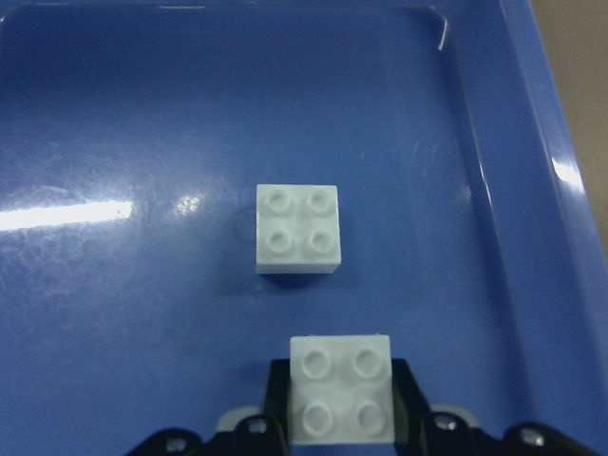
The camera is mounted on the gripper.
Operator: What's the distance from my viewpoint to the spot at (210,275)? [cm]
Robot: 18.0 cm.
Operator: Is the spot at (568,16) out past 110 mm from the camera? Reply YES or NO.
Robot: YES.
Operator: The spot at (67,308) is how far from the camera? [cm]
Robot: Roughly 17.0 cm from the viewpoint.
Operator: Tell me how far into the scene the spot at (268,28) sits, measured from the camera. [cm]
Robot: I'd estimate 21.9 cm.
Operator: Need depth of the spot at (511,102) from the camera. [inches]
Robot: Depth: 7.7 in.
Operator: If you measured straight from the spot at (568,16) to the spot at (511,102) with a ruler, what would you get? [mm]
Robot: 96 mm
